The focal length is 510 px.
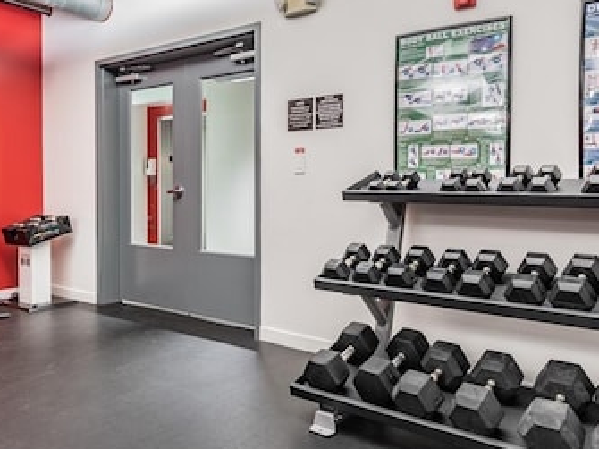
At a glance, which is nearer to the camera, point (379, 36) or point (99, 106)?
point (379, 36)

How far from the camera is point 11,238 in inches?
188

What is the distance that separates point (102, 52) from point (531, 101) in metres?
3.95

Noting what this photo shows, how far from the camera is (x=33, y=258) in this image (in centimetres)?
485

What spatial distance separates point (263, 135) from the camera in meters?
3.72

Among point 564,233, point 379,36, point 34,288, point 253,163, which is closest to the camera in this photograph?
point 564,233

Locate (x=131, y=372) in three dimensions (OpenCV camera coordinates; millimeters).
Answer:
(-1030, 908, 3246)

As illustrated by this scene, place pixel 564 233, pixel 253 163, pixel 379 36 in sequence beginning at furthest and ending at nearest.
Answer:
pixel 253 163 → pixel 379 36 → pixel 564 233

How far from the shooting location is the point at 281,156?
3.62 metres

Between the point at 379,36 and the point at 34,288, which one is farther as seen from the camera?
the point at 34,288

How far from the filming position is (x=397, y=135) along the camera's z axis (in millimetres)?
3031

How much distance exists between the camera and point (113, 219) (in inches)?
199

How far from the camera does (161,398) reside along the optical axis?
2.87 meters

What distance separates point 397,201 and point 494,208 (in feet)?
1.77

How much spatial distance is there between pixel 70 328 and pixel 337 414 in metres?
2.66

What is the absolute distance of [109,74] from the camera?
194 inches

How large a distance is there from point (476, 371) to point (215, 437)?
1.25 meters

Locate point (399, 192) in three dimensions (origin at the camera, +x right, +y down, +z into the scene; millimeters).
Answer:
(510, -166, 2560)

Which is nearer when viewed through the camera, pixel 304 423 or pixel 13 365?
pixel 304 423

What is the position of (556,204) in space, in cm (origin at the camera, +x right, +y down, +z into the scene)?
(108, -9, 210)

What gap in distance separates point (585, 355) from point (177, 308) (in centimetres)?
333

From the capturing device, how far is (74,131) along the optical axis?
5.13 m

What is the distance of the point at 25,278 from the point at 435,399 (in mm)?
4128
